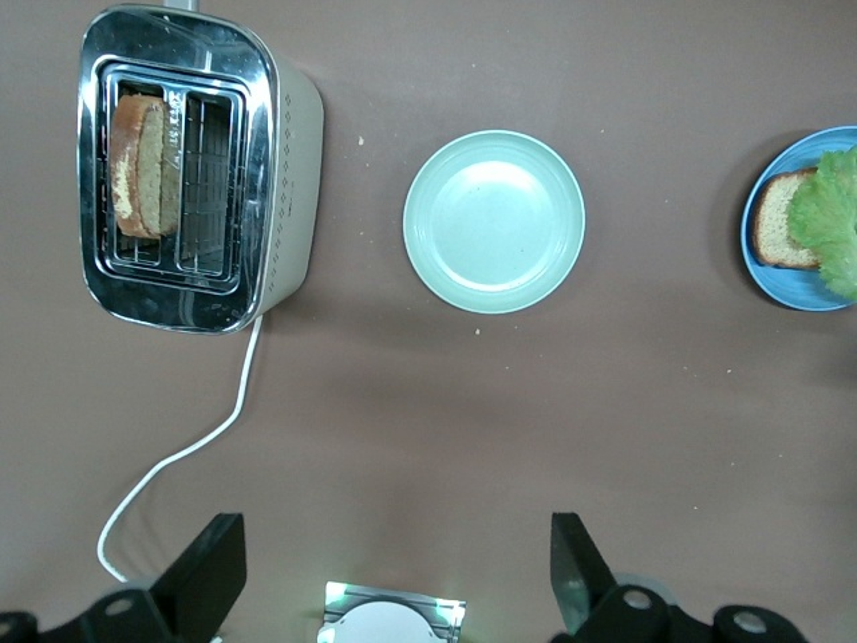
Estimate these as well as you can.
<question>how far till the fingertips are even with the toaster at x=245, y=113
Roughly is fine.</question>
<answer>Close to 0.25 m.</answer>
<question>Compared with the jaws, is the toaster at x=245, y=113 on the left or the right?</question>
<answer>I'd say left.</answer>
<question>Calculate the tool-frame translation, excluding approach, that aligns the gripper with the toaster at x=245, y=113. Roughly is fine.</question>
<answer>Move the gripper 0.13 m to the left and 0.21 m up.</answer>
